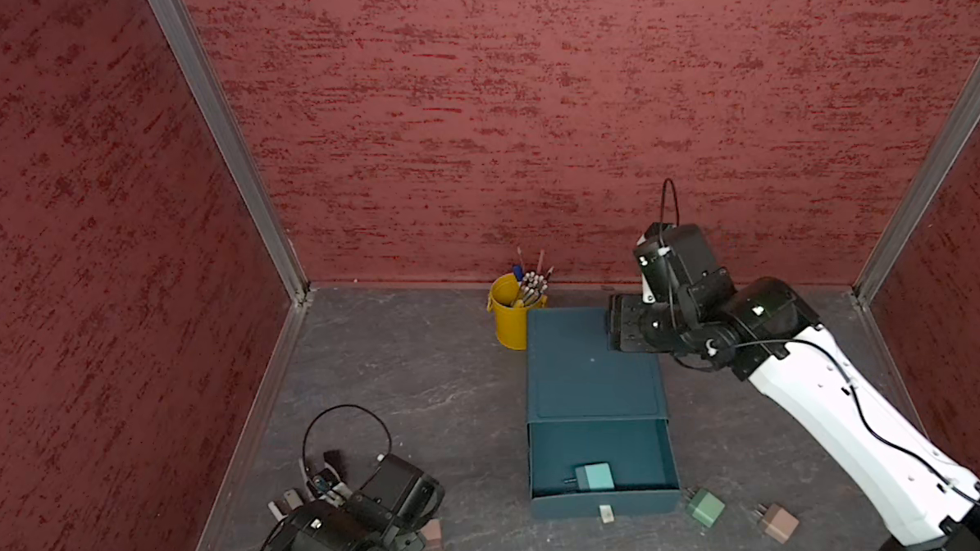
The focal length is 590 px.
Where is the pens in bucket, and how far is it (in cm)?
(535, 284), 100.4 cm
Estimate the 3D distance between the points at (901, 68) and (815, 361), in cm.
69.1
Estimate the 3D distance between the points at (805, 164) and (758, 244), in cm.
18.6
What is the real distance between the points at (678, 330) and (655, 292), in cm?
4.4
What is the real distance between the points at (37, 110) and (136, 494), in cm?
47.7
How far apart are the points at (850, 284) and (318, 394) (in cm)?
109.8
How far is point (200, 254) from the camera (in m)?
0.94
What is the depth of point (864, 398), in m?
0.47
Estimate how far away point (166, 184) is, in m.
0.85
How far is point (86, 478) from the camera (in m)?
0.71
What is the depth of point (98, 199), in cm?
72.8
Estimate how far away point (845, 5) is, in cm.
84.1
